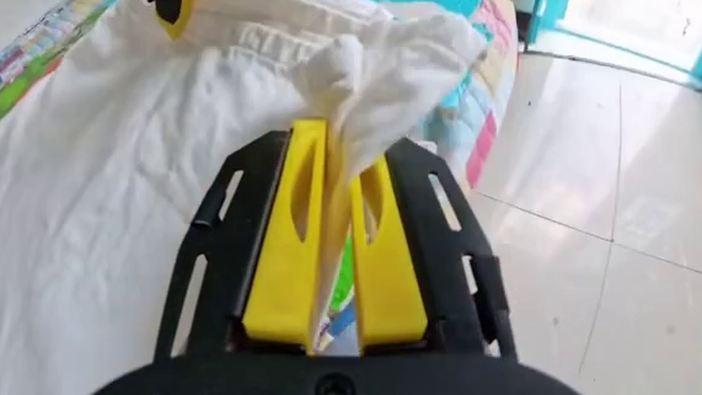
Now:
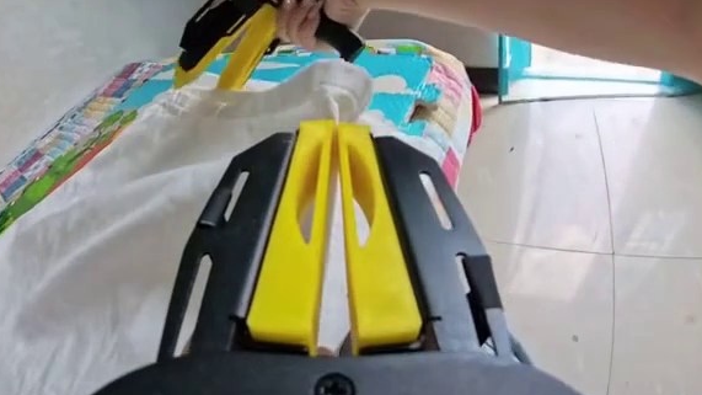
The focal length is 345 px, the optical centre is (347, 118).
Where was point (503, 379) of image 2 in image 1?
on the gripper
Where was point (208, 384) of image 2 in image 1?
on the gripper
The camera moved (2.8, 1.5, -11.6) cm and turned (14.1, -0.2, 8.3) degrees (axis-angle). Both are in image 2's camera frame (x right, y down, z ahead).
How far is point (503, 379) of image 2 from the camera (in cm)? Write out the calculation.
Same point in image 1: it moves with the camera, so can't triangulate
Depth ≈ 4.5 cm
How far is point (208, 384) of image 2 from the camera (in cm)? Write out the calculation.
Same point in image 1: it moves with the camera, so can't triangulate
Depth ≈ 4.4 cm
